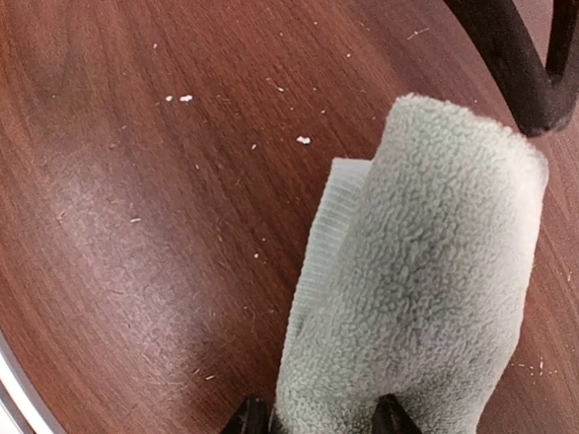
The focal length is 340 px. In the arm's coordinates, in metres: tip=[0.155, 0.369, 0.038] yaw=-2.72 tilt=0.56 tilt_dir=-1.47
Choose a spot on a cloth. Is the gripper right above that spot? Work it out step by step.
Cloth: at (410, 296)
Going straight down, the gripper lands at: (319, 410)
Error right in the picture ≈ 0.019 m
Error up in the picture ≈ 0.037 m
Picture right, in the arm's axes = (cos(yaw), sin(yaw)) = (cos(-2.72), sin(-2.72)) = (-0.912, -0.409)
Picture up, in the arm's axes = (-sin(yaw), cos(yaw)) = (0.409, -0.912)
Move = error right × picture right + error up × picture up = 0.019 × (-0.912, -0.409) + 0.037 × (0.409, -0.912) = (-0.002, -0.042) m
Goal = tip + move = (0.155, 0.369) + (-0.002, -0.042) = (0.153, 0.327) m
Distance to move = √((-0.002)² + (-0.042)²) = 0.042 m
Lined up (within 0.02 m)? 0.042 ≥ 0.02, so no
